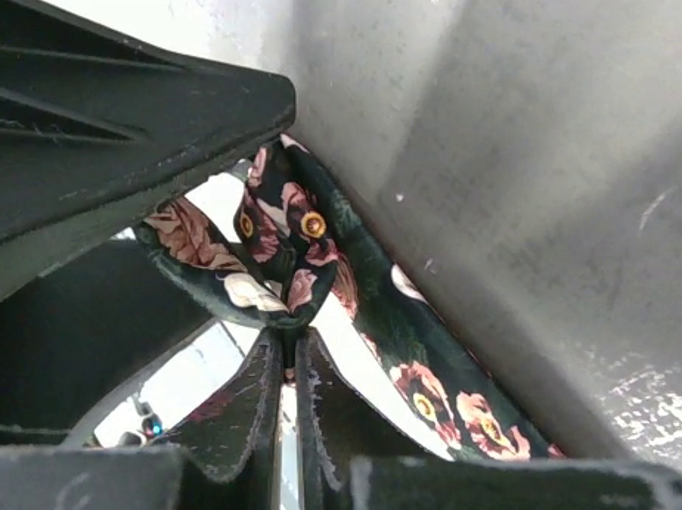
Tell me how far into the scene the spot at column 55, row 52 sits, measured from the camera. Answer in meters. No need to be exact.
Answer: 0.11 m
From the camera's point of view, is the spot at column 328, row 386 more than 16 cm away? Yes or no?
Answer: No
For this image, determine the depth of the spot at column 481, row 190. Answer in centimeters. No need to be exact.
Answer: 11 cm
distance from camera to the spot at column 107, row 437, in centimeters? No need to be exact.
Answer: 91 cm
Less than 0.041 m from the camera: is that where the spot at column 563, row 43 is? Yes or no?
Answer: No
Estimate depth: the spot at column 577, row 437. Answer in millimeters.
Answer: 115 mm
